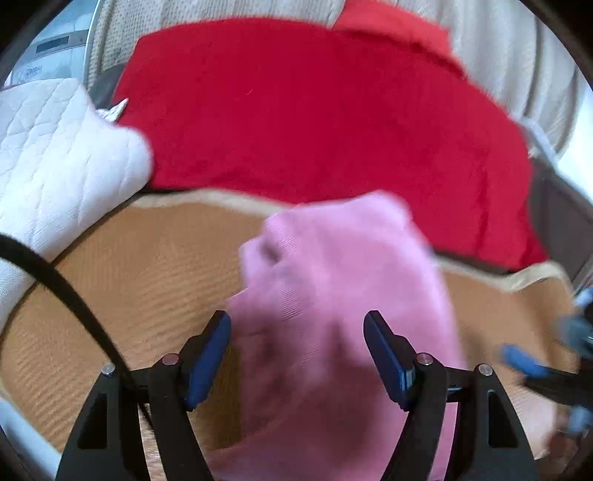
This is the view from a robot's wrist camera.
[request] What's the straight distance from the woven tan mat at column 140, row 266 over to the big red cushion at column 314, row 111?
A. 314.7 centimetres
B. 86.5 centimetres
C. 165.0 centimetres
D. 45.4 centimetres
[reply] D.
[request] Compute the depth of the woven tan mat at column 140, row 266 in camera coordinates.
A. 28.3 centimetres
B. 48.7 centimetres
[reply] A.
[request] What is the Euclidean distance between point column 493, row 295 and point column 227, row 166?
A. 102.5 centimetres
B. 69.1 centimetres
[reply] B.
